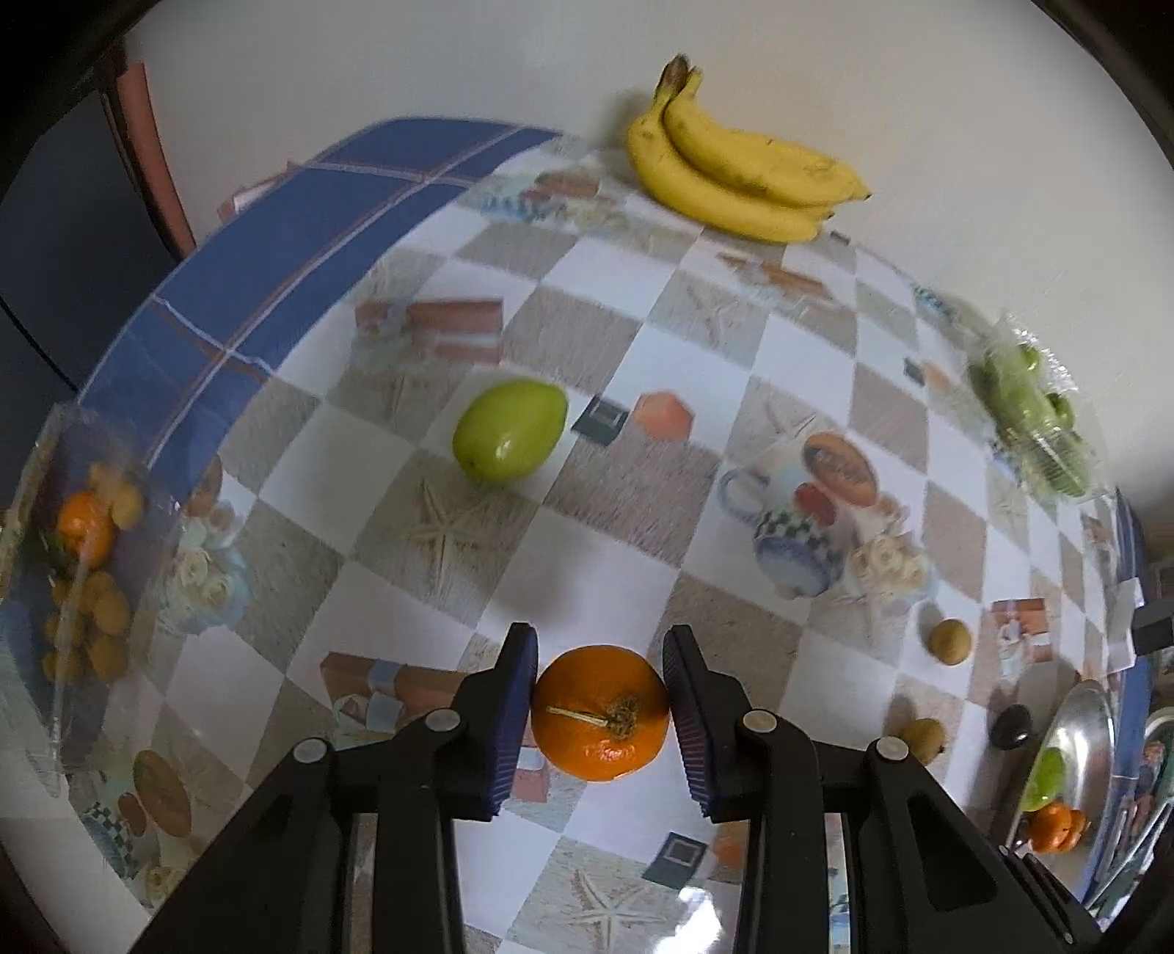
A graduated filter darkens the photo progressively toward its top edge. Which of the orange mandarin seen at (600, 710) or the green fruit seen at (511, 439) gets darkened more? the green fruit
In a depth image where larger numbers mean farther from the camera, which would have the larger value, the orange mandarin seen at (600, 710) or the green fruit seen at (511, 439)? the green fruit
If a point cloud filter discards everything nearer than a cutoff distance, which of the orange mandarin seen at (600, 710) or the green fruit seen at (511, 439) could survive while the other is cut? the green fruit
